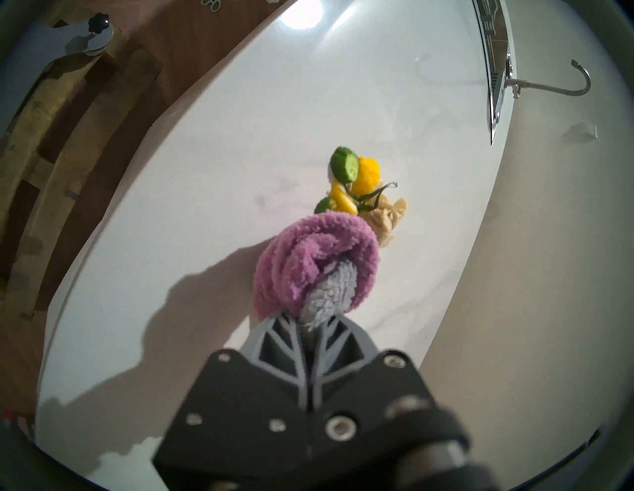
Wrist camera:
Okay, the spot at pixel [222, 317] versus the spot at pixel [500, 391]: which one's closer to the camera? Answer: the spot at pixel [222, 317]
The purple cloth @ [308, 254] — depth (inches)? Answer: 3.9 in
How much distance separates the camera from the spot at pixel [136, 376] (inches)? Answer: 4.4 in
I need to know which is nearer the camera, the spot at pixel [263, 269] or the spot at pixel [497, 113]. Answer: the spot at pixel [263, 269]
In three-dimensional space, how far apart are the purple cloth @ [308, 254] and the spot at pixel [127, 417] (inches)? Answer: 5.6 in
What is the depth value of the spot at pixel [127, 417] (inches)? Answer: 4.4 in
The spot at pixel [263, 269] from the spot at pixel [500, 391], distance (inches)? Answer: 37.5 in
